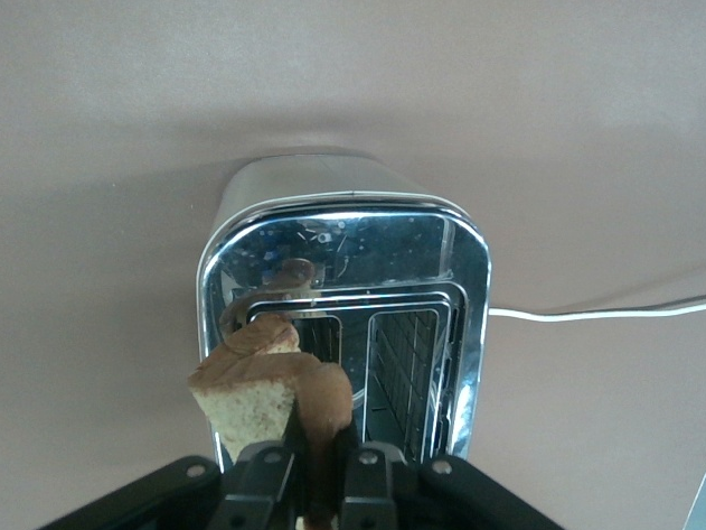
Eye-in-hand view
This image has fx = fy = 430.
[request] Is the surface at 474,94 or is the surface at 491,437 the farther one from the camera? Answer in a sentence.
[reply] The surface at 491,437 is deeper.
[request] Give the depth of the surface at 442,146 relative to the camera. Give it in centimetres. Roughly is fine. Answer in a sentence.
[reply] The camera is 39 cm from the surface at 442,146.
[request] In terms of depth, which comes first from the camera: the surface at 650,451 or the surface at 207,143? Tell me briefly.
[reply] The surface at 207,143, by the look of it.
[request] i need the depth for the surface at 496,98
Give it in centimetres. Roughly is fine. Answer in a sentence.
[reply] It's 38 cm away.
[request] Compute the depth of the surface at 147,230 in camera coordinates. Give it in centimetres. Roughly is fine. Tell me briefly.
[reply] About 36 cm from the camera.
